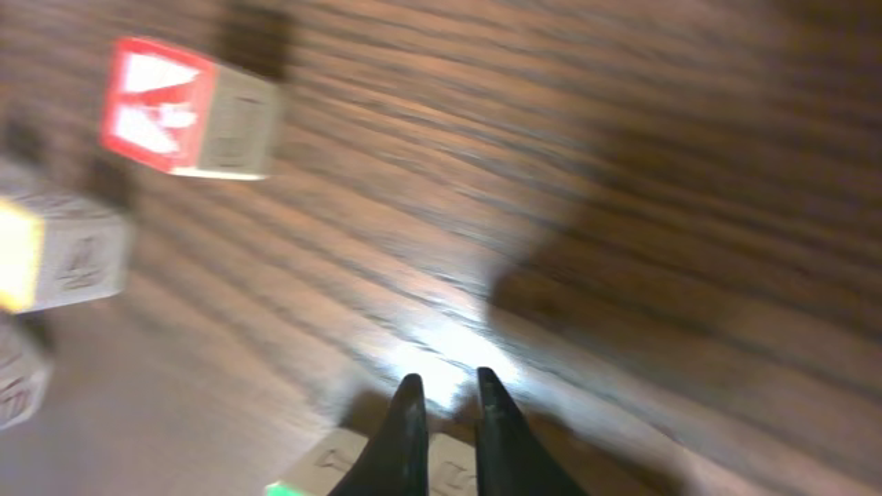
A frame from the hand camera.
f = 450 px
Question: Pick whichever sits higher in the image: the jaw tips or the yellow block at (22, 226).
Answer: the yellow block at (22, 226)

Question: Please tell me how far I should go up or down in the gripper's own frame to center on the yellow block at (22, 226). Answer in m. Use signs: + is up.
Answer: 0.021

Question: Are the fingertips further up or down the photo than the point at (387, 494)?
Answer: up

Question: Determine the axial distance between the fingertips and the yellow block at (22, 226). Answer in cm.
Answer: 5.2

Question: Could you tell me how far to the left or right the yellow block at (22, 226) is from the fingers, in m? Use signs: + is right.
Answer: -0.126

